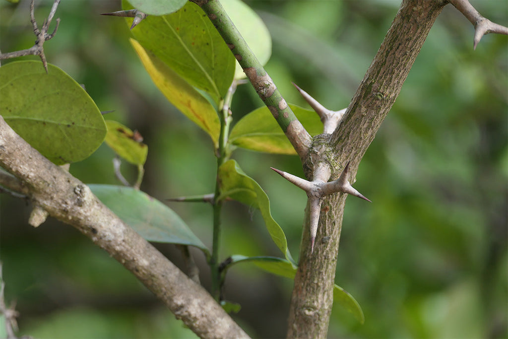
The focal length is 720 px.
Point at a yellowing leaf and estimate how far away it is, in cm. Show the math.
Pixel: (180, 92)
Opposite edges: (130, 39), (219, 133)
Size in pixels = sqrt((219 - 130)^2 + (133 - 39)^2) = 129 px
Actual size ≈ 3.9 cm
Distance = focal length * actual size / size in pixels = 720 * 3.9 / 129 = 21.8 cm
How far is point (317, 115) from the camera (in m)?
0.218
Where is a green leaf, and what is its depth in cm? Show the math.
Pixel: (291, 273)
Opposite edges: (231, 255), (361, 308)
Size in pixels = sqrt((361 - 231)^2 + (308 - 255)^2) = 140 px
Actual size ≈ 4.3 cm
Distance = focal length * actual size / size in pixels = 720 * 4.3 / 140 = 22.1 cm
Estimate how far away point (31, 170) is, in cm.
19.4
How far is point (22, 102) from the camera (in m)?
0.201
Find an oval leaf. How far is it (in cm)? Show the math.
Pixel: (147, 215)
Opposite edges: (92, 184), (208, 250)
Size in pixels = sqrt((208 - 92)^2 + (250 - 184)^2) = 133 px
Actual size ≈ 4.3 cm
Distance = focal length * actual size / size in pixels = 720 * 4.3 / 133 = 23.3 cm
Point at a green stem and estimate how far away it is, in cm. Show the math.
Pixel: (219, 203)
Opposite edges: (214, 298), (234, 81)
Size in pixels = sqrt((234 - 214)^2 + (298 - 81)^2) = 218 px
Actual size ≈ 6.9 cm
Distance = focal length * actual size / size in pixels = 720 * 6.9 / 218 = 22.8 cm
